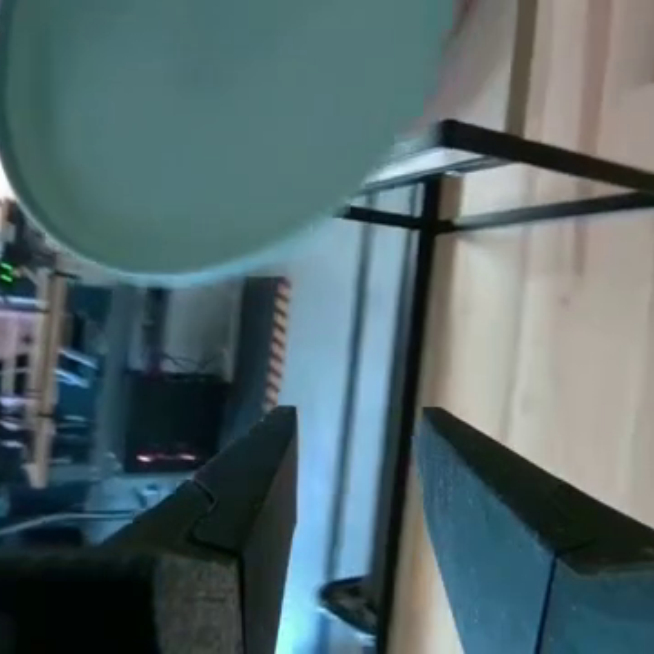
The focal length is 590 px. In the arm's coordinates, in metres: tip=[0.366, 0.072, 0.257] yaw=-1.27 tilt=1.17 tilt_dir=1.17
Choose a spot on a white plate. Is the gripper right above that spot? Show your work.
White plate: pixel (195, 117)
Going straight down, the gripper lands: right of the picture
Offset right in the picture ≈ -0.096 m
Offset up in the picture ≈ 0.128 m
Picture right, in the arm's axes = (cos(yaw), sin(yaw)) = (cos(-1.27), sin(-1.27)) = (0.296, -0.955)
Picture up, in the arm's axes = (-sin(yaw), cos(yaw)) = (0.955, 0.296)
Move = offset right · picture right + offset up · picture up = -0.096 · (0.296, -0.955) + 0.128 · (0.955, 0.296) = (0.094, 0.130) m
Target = tip + move = (0.366, 0.072) + (0.094, 0.130) = (0.460, 0.202) m
Length of the move = √(0.094² + 0.130²) = 0.160 m
Lined up (within 0.02 m)? 0.160 ≥ 0.02, so no
